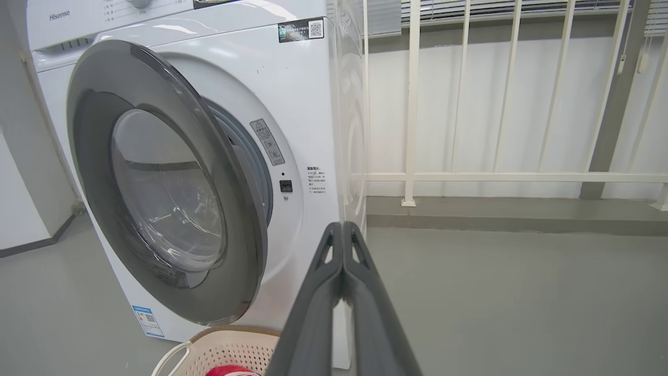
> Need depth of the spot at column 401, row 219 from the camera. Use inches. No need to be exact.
52 in.
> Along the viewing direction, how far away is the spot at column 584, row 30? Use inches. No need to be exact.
42 in.
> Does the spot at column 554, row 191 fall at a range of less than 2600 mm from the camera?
Yes.
